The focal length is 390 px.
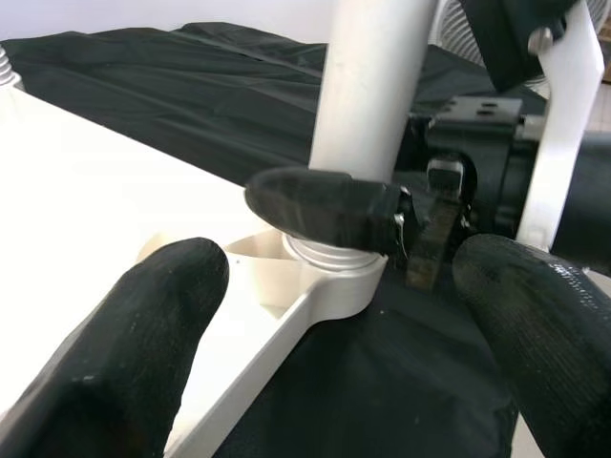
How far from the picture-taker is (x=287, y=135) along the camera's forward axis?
0.337 m

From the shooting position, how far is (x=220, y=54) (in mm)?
515

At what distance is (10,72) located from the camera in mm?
271

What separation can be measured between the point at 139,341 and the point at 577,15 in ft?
0.383

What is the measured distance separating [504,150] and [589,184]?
25 mm

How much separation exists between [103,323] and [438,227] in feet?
0.283

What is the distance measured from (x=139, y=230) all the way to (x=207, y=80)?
272 mm

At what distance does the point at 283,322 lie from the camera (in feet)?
0.482

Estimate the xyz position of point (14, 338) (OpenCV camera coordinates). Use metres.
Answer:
(-0.132, 0.048, 0.171)

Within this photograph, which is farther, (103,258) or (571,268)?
(103,258)

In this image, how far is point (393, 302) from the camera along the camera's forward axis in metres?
0.209

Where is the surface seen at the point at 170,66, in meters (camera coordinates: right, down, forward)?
(-0.169, -0.198, 0.464)

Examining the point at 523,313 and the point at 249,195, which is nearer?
the point at 523,313

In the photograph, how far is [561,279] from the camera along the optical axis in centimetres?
6.9

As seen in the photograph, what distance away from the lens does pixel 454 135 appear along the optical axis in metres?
0.121

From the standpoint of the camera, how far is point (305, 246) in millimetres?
159

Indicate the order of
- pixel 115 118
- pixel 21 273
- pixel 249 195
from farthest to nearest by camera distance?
pixel 115 118 > pixel 21 273 > pixel 249 195

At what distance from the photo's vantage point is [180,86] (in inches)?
16.24

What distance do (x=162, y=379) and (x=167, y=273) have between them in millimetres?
20

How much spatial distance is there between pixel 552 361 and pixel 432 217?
0.055 metres

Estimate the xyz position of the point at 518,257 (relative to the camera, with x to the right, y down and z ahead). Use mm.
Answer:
(42, 5, 77)

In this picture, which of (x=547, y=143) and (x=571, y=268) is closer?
(x=571, y=268)

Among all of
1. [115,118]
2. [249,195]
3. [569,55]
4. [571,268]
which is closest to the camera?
[571,268]
